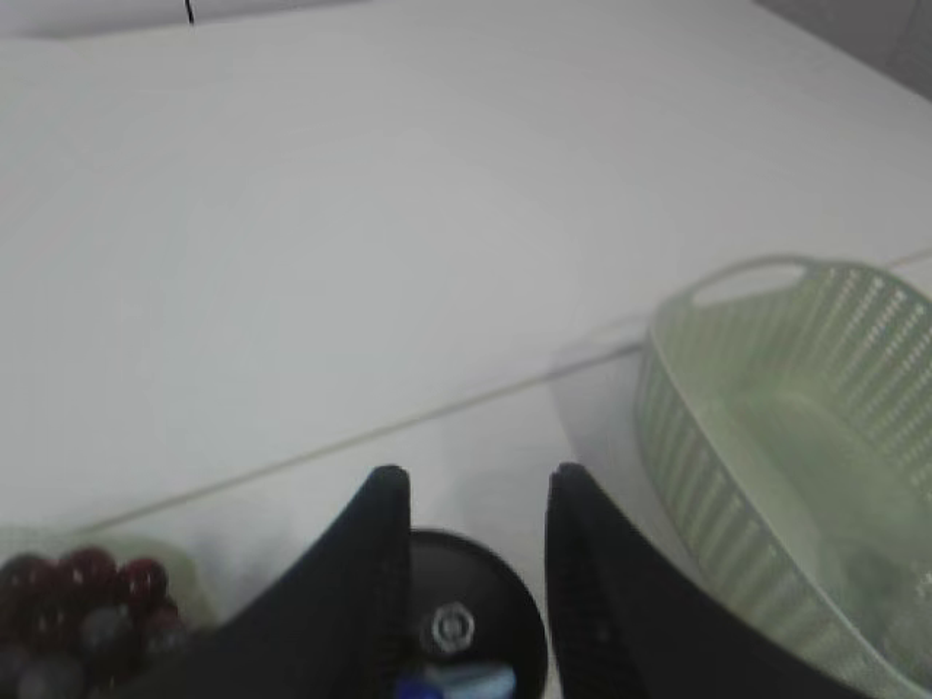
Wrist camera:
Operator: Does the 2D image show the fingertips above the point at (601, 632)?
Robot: Yes.
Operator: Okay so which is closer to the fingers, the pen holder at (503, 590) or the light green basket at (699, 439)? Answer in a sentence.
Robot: It's the pen holder that's closer.
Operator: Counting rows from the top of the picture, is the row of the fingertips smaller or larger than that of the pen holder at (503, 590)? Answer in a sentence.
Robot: The row number is smaller for the fingertips.
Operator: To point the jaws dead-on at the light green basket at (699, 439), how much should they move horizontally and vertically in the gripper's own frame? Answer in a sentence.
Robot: Shift 9.3 cm right and 7.8 cm down.
